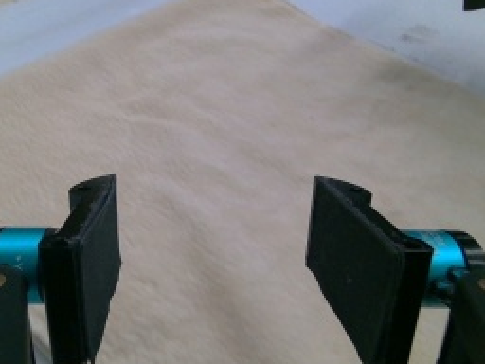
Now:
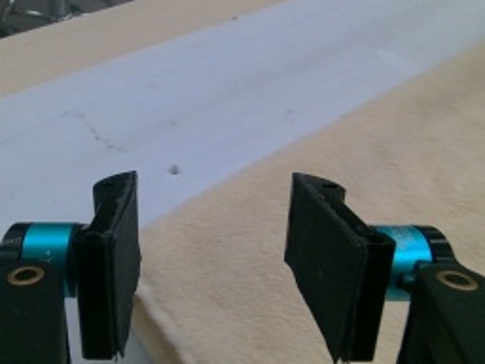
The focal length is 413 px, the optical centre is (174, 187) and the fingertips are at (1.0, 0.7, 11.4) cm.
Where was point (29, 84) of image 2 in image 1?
out of view
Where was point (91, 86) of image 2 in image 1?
out of view
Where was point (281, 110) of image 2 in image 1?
[38, 53]
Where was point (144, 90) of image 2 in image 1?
out of view
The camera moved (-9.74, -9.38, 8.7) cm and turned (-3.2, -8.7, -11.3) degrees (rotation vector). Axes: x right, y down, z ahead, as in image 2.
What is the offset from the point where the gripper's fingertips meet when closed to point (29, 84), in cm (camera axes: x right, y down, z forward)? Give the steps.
In image 1: out of view, so can't triangulate
Depth by eye ≈ 24.7 cm
Right of the camera = (x - centre x) · depth / focal length = (29 - 174) · 24.7 / 413 = -8.7 cm
Down from the camera = (y - centre y) · depth / focal length = (84 - 187) · 24.7 / 413 = -6.2 cm
From the fingertips = (right, down, depth) - fingertips = (-8.7, -6.2, 24.7) - (1.0, 0.7, 11.4) = (-9.7, -6.9, 13.3) cm
If I closed now, would that point be between the fingertips? no
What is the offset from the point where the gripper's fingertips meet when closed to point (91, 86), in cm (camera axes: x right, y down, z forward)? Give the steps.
In image 1: out of view, so can't triangulate
Depth by eye ≈ 24.3 cm
Right of the camera = (x - centre x) · depth / focal length = (91 - 174) · 24.3 / 413 = -4.9 cm
Down from the camera = (y - centre y) · depth / focal length = (86 - 187) · 24.3 / 413 = -5.9 cm
From the fingertips = (right, down, depth) - fingertips = (-4.9, -5.9, 24.3) - (1.0, 0.7, 11.4) = (-5.9, -6.6, 12.9) cm
If I closed now, would that point be between the fingertips? no
